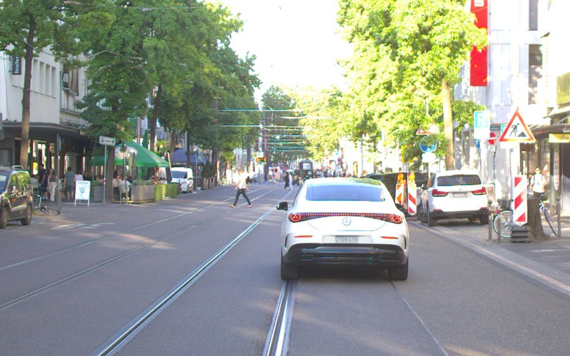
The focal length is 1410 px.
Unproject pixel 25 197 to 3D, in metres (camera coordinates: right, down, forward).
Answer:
(-7.66, 0.57, 41.95)

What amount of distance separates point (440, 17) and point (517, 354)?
3845 centimetres

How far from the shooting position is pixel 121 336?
13039mm

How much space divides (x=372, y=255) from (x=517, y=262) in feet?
22.7

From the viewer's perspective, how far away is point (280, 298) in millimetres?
17079

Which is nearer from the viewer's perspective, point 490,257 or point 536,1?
point 490,257

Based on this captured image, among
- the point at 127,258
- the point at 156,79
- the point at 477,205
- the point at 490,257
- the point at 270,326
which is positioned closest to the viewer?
the point at 270,326

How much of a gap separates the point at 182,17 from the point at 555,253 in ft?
135

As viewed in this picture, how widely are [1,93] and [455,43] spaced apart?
83.8 feet

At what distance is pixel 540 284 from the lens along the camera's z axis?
20.1 metres

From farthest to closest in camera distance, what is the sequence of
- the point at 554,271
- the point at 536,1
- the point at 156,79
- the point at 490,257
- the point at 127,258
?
the point at 156,79 → the point at 536,1 → the point at 490,257 → the point at 127,258 → the point at 554,271

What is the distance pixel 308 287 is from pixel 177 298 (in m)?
2.12

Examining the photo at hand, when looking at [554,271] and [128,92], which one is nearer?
[554,271]

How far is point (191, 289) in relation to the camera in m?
18.8

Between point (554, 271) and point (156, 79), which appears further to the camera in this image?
point (156, 79)

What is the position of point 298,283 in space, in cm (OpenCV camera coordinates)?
(19, 145, 1949)

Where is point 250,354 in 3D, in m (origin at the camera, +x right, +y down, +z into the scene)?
(-0.29, 1.47, 11.81)

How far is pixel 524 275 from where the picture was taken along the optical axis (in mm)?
21866

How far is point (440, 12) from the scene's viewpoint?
48953 mm

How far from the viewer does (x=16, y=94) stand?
6607cm

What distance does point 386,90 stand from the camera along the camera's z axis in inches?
2793

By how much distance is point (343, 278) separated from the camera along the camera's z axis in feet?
65.7

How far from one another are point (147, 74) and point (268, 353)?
60.2 metres
